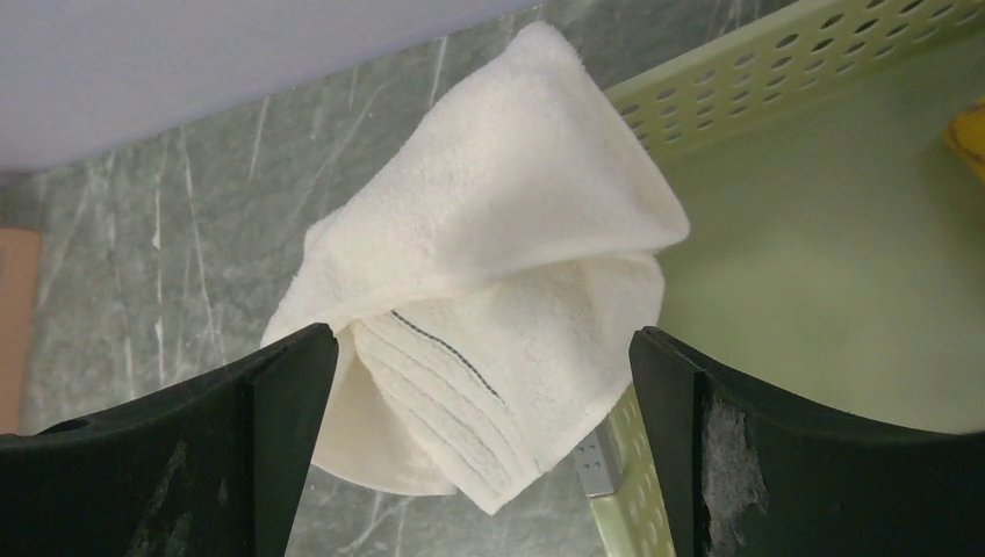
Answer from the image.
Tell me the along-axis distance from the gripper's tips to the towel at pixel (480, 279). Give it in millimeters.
About 38 millimeters.

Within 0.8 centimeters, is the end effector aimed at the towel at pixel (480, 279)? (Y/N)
N

